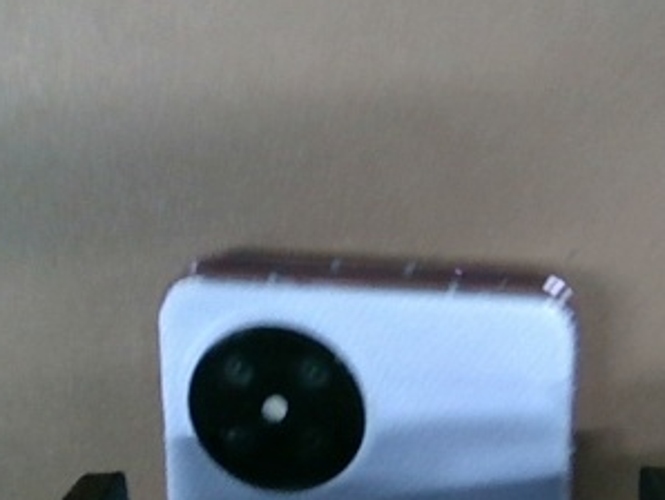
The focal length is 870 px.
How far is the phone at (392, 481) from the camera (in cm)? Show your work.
Actual span ~ 7.3 cm
Endpoints: (167, 471), (569, 489)
Span in pixels = sqrt((569 - 167)**2 + (489 - 471)**2) = 402 px
Depth = focal length * actual span / span in pixels = 870 * 7.3 / 402 = 15.8 cm
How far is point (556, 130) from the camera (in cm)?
15.7
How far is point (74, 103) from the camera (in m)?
0.163
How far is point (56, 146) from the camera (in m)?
0.164
